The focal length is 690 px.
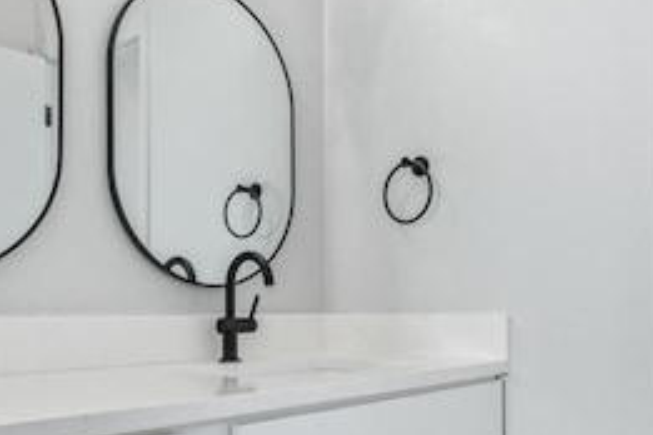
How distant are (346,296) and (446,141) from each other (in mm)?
501

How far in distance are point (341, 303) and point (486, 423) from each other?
59 cm

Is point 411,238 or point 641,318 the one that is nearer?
point 641,318

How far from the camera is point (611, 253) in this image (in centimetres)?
142

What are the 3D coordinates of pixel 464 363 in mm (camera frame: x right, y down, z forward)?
(301, 320, 1438)

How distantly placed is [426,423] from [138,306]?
693mm

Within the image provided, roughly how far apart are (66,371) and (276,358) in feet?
1.79

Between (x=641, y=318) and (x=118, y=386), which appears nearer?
(x=118, y=386)

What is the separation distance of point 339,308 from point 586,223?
0.74 m

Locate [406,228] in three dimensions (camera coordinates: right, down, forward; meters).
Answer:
(0.21, 0.04, 1.78)

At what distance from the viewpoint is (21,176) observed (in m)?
1.40

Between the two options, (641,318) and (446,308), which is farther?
(446,308)

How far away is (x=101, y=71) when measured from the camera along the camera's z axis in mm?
1558

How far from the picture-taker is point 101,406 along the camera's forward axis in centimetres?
87

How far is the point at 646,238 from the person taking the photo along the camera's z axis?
137 centimetres

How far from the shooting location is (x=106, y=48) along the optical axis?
1.57 meters

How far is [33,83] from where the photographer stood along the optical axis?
1.44 meters

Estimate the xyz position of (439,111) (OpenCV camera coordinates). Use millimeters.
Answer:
(289, -254, 1757)

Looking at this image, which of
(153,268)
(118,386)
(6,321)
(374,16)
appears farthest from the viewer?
(374,16)

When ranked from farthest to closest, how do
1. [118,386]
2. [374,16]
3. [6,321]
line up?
[374,16], [6,321], [118,386]

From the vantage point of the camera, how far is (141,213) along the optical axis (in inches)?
62.3

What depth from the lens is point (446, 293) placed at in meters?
1.67

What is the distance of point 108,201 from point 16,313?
0.31m
